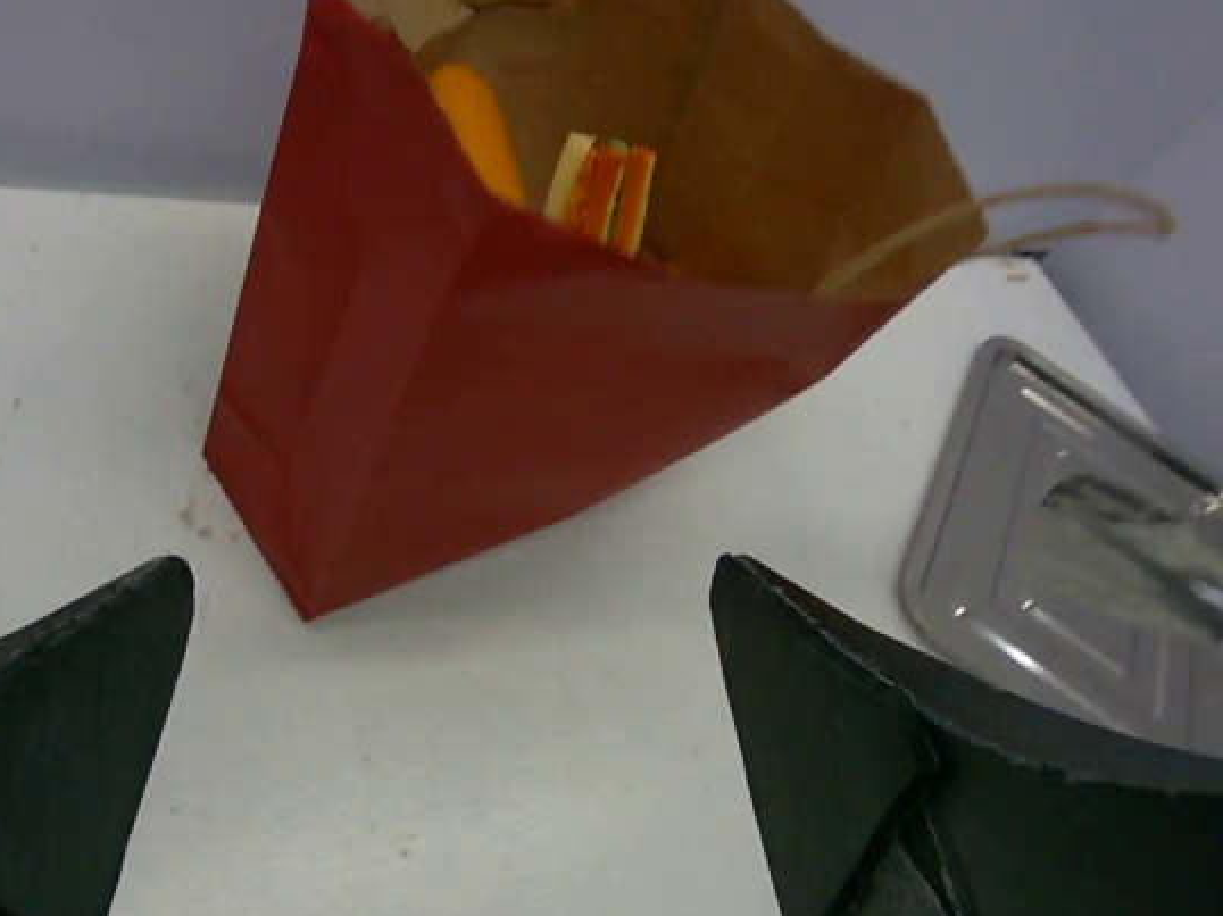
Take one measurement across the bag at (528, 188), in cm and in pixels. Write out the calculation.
True size ≈ 31.7 cm
Endpoints: (226, 366), (810, 23)
Size in the image = sqrt((810 - 226)^2 + (366 - 23)^2) = 677 px
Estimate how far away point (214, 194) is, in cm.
60.1
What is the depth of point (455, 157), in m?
0.260
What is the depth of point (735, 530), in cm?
55.7
